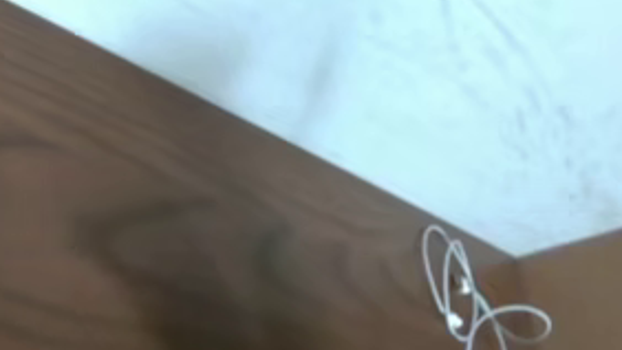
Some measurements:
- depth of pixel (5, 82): 29.3 cm.
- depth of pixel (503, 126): 53.6 cm.
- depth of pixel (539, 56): 45.2 cm.
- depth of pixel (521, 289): 88.3 cm.
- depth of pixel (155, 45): 36.6 cm.
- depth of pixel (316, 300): 46.0 cm.
